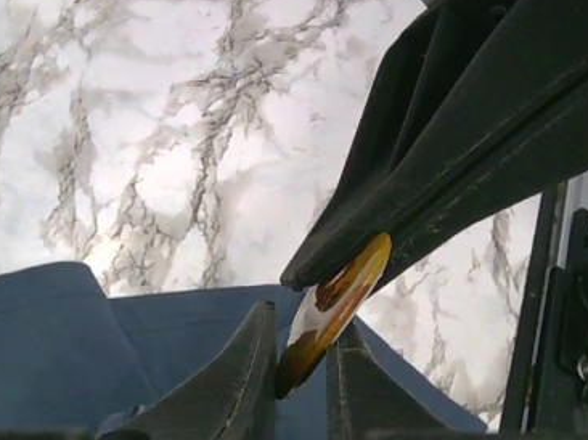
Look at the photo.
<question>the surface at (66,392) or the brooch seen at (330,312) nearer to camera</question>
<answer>The brooch seen at (330,312).</answer>
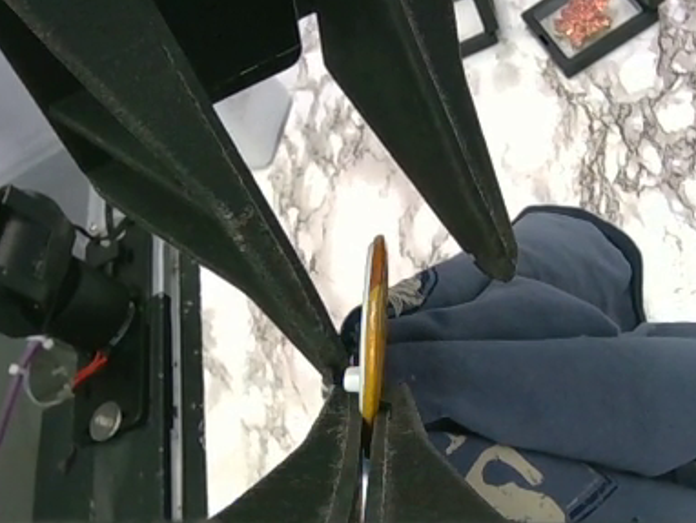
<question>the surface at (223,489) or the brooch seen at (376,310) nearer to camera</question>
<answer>The brooch seen at (376,310).</answer>
